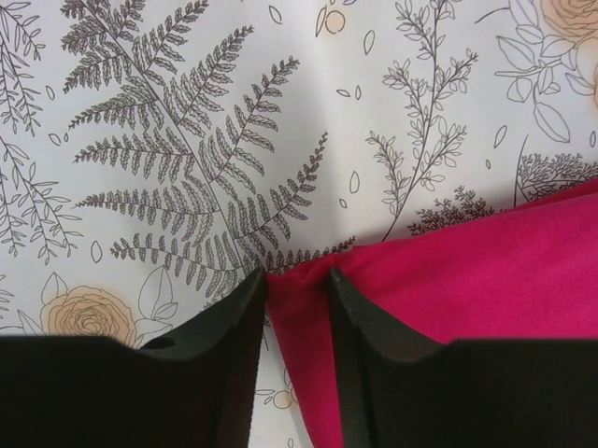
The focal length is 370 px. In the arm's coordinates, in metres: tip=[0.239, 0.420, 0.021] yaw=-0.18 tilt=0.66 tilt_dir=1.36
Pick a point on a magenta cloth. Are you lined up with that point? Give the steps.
Magenta cloth: pixel (514, 273)
Where the gripper would land, going straight down: (295, 275)
Error right in the picture ~ 0.081 m
Error up in the picture ~ 0.005 m
Picture right, in the arm's axes = (cos(yaw), sin(yaw)) = (cos(-0.18), sin(-0.18)) = (0.984, -0.179)
Picture up, in the arm's axes = (-sin(yaw), cos(yaw)) = (0.179, 0.984)
Move = error right * picture right + error up * picture up = 0.081 * (0.984, -0.179) + 0.005 * (0.179, 0.984) = (0.081, -0.010) m
Target = tip + move = (0.239, 0.420) + (0.081, -0.010) = (0.320, 0.410) m
Length of the move = sqrt(0.081**2 + (-0.010)**2) = 0.082 m
Lined up (within 0.02 m)? 0.082 >= 0.02, so no
